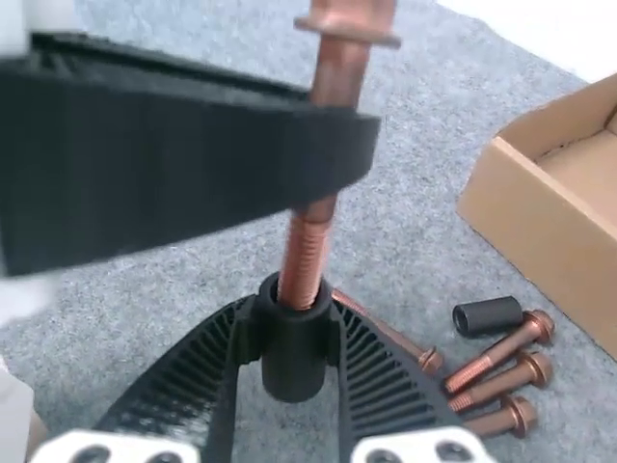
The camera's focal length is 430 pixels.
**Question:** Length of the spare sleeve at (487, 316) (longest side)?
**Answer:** 39mm

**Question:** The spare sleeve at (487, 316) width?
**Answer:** 19mm

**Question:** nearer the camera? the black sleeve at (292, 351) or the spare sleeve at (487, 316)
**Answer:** the black sleeve

